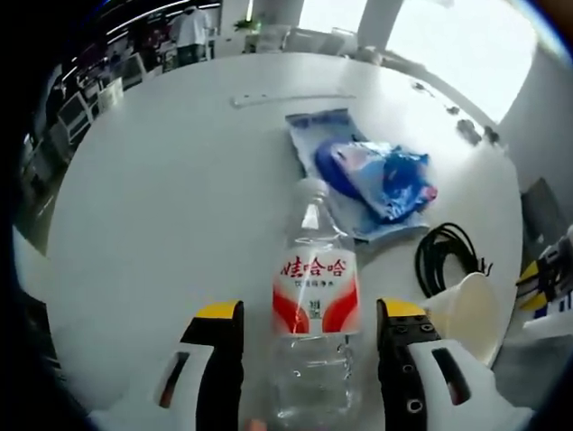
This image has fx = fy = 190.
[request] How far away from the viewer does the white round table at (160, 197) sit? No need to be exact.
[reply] 0.18 m from the camera.
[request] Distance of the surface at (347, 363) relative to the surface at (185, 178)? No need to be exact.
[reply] Straight line: 0.23 m.
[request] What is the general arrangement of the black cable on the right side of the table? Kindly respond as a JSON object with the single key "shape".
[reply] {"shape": "coiled loop"}
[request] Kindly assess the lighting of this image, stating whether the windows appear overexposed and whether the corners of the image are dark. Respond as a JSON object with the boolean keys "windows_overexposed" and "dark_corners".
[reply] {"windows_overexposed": true, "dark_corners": true}
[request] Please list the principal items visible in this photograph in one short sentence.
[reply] The photograph shows a plastic bottle, blue and white plastic packaging, a coiled black cable, a cup and a pale strip on a white table, with gripper jaws in the foreground.
